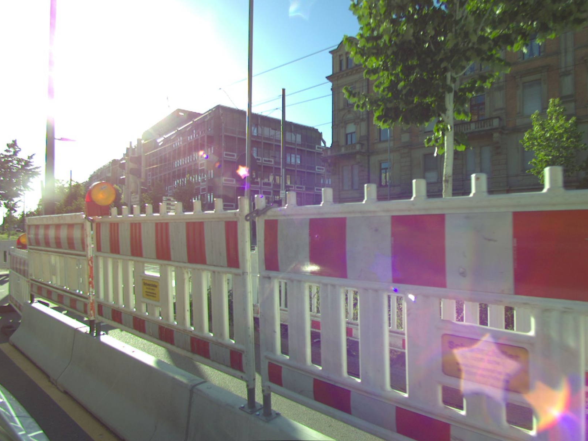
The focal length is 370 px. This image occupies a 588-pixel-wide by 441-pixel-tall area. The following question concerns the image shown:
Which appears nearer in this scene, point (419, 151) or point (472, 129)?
point (472, 129)

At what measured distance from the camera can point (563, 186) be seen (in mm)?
23564

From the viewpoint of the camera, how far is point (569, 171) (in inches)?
451

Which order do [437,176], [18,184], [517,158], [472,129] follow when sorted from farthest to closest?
[437,176] → [517,158] → [18,184] → [472,129]

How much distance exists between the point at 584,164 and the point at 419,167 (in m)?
19.3

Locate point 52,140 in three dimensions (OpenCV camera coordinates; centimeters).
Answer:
(-867, -280, 1320)

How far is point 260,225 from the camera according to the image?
64.9 m

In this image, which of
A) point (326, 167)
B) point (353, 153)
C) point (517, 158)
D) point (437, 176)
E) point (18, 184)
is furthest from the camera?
point (326, 167)

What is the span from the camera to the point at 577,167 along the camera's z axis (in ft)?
37.1

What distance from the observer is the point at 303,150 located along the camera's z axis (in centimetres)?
6960

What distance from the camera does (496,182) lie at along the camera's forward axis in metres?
26.2

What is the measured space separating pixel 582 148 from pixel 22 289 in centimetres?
1645

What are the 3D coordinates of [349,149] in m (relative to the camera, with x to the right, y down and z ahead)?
(5.14, -6.36, 33.77)

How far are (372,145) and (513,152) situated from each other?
1145 centimetres

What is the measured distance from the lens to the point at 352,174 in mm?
34832

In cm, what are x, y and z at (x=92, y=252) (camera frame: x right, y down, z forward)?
(-885, 136, 1620)

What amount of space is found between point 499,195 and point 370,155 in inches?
445

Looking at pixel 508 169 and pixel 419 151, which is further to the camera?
pixel 419 151

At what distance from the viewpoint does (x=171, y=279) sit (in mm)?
10182

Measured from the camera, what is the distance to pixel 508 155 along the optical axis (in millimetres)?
25976

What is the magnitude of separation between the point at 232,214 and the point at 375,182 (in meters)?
32.1

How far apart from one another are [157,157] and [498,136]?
67.1 meters

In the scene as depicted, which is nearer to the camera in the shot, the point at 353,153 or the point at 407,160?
the point at 407,160
